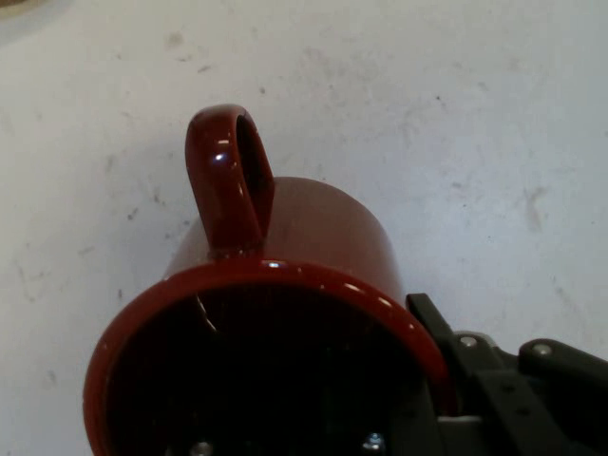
the spot at [584, 336] vs the spot at [267, 103], which is further away -> The spot at [267, 103] is further.
Estimate how far the spot at [459, 268] lies from the spot at [574, 85] in the physical scene. -> It's about 10.3 cm.
What's the as-the-crow-flies distance from the spot at [359, 171] to the spot at [529, 28]? -> Somewhere around 10.8 cm.
how far away is the spot at [529, 28] from the camera in this shot -> The depth is 28.3 cm.
Quick one: depth of the spot at [459, 268]? -> Estimated at 26.6 cm.
Estimate the distance between the camera and the spot at [574, 85]. -> The camera is 27.4 cm from the spot at [574, 85].
